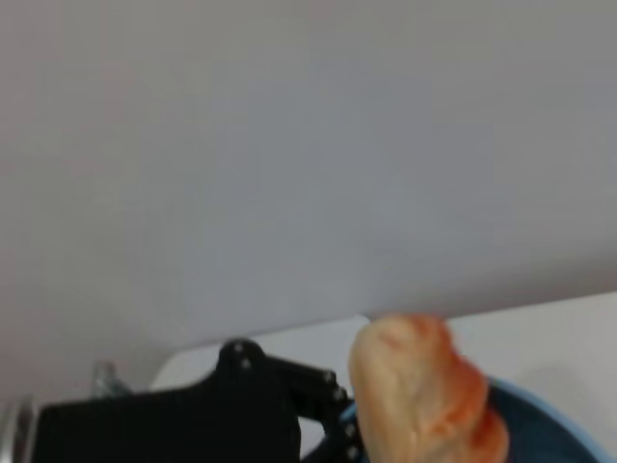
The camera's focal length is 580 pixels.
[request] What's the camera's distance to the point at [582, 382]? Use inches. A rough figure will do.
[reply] Depth: 15 in.
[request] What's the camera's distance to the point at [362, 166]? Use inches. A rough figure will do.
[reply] Depth: 17 in.
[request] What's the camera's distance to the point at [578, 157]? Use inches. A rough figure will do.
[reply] Depth: 14 in.
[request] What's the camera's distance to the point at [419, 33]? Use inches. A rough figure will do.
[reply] Depth: 13 in.
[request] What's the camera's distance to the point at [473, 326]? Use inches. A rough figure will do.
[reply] Depth: 18 in.
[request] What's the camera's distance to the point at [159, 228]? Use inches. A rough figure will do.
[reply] Depth: 21 in.
